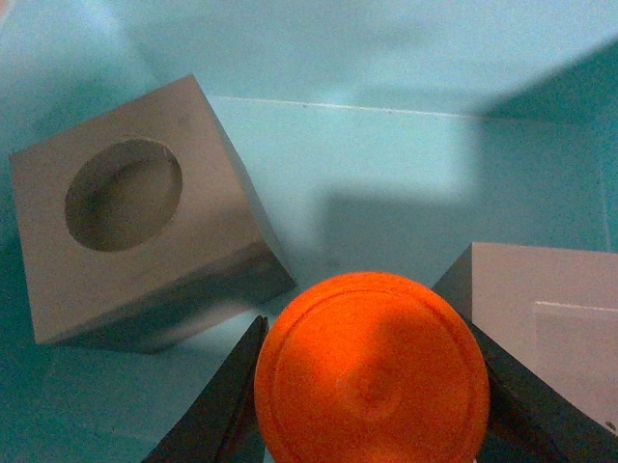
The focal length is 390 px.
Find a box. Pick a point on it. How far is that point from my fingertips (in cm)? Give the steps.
Where the fingertips would meet: at (339, 322), depth ~ 10.0 cm
Box: at (127, 231), depth ~ 15.1 cm
Ahead = object depth - fingertip depth = 15.1 - 10.0 = 5.1 cm
Right of the fingertips ~ -7.9 cm
Down from the fingertips ~ -2.4 cm
Distance = sqrt(ahead**2 + right**2 + down**2) = sqrt(5.1**2 + (-7.9)**2 + (-2.4)**2) = 9.7 cm
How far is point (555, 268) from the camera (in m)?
0.13
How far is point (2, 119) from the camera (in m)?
0.17
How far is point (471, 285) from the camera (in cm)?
13.5
